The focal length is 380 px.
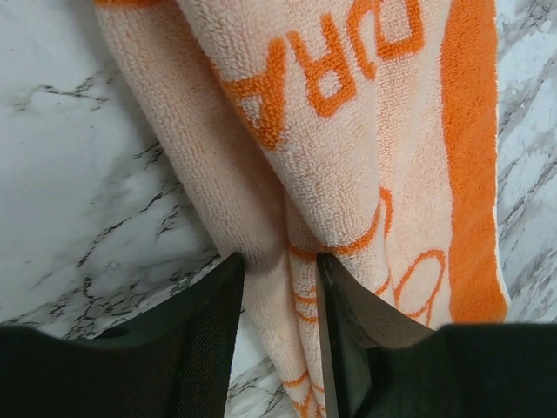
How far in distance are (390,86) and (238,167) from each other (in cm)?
6.8

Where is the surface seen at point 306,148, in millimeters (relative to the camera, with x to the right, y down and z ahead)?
(9, -18, 113)

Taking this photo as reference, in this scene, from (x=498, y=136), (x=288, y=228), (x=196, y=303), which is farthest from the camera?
(x=498, y=136)

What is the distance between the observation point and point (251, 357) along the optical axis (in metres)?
0.188

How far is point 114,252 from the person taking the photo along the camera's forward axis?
0.133 meters

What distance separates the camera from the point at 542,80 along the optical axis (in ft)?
0.859

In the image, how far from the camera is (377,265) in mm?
154

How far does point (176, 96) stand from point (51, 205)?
0.051m

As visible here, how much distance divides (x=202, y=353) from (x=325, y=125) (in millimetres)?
72

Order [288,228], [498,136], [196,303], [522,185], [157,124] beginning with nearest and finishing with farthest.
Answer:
1. [196,303]
2. [157,124]
3. [288,228]
4. [498,136]
5. [522,185]

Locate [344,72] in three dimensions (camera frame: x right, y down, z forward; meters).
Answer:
(0.020, -0.042, 0.115)

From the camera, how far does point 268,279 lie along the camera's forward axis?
156 mm

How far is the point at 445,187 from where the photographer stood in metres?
0.198

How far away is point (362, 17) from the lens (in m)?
0.119

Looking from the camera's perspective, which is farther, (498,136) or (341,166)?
(498,136)

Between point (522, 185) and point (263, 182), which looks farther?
point (522, 185)

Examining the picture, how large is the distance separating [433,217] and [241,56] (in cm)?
14.8

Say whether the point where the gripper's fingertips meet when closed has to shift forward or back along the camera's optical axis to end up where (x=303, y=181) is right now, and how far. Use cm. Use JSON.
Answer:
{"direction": "back", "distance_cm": 3.0}

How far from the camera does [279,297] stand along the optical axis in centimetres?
16.3

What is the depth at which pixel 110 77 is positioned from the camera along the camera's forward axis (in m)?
0.116

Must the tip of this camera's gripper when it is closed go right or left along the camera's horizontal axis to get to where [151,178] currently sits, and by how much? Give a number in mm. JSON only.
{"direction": "left", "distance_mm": 44}

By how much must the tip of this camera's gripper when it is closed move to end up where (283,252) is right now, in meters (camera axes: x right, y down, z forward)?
(0.002, -0.003, 0.004)

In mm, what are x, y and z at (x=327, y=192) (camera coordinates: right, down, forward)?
(16, -5, 123)

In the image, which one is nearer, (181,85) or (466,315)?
(181,85)

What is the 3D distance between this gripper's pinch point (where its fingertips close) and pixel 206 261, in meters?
0.030

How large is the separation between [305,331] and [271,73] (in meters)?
0.117

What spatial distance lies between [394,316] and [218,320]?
45mm
